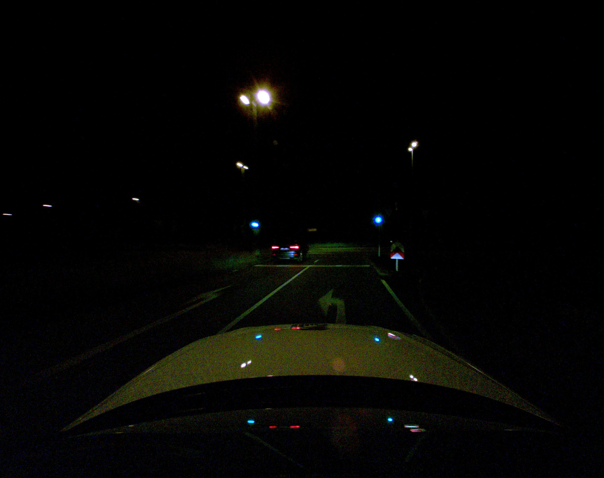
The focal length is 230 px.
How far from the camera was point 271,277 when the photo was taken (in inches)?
349

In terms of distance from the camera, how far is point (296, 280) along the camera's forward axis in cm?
821

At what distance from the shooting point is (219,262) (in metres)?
9.90

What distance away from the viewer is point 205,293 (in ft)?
20.5

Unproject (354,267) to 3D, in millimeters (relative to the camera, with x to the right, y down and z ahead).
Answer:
(2470, 1489, 11496)

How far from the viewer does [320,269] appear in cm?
1090

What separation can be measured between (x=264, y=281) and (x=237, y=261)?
3.44 m

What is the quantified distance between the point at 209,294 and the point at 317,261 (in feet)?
29.1

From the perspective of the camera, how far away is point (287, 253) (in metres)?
13.4

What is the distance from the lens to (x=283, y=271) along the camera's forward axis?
34.0ft

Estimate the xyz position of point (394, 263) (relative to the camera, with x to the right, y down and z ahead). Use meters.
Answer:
(4.56, 1.30, 11.63)

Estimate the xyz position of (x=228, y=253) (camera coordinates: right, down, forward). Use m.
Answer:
(-3.89, 0.76, 11.31)

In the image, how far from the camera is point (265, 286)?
7.10m

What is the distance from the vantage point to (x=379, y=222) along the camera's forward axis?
130 feet

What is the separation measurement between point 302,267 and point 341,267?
1993mm
